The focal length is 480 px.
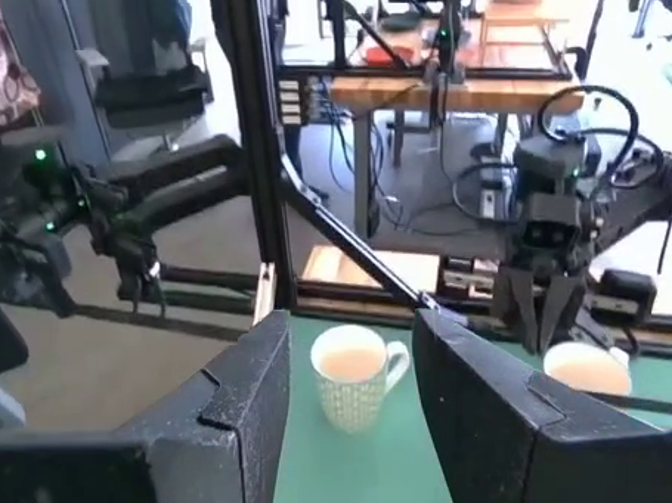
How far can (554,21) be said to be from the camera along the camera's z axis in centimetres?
162.8

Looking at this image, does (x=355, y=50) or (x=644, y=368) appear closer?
(x=644, y=368)

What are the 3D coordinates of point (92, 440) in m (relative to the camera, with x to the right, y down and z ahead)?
(-0.018, 0.014, 0.035)

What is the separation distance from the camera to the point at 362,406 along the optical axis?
51.1cm

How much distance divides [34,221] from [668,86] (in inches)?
120.86

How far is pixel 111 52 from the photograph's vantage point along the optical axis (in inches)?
81.41

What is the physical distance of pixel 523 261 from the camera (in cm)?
43.3

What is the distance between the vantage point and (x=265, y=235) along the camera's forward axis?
583 millimetres

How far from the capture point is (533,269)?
430 mm

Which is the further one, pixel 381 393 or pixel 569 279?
pixel 381 393

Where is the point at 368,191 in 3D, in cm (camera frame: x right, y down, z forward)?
(10.8, -20.4, 164.0)

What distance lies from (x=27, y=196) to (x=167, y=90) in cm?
160.1

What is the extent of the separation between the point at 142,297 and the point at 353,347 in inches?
13.77

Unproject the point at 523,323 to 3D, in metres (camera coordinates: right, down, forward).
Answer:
(0.161, 0.062, 0.419)

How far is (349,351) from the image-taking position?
0.51 meters

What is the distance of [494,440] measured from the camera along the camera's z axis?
7.1 cm

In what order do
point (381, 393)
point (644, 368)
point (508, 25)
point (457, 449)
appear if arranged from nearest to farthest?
point (457, 449) → point (381, 393) → point (644, 368) → point (508, 25)

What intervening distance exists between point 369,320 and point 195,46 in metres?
1.77

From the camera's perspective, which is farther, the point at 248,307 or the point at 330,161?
the point at 330,161

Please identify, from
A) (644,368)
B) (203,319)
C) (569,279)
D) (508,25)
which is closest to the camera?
(569,279)

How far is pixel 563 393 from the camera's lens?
0.07m

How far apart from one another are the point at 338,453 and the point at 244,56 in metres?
0.42

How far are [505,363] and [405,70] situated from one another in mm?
1493
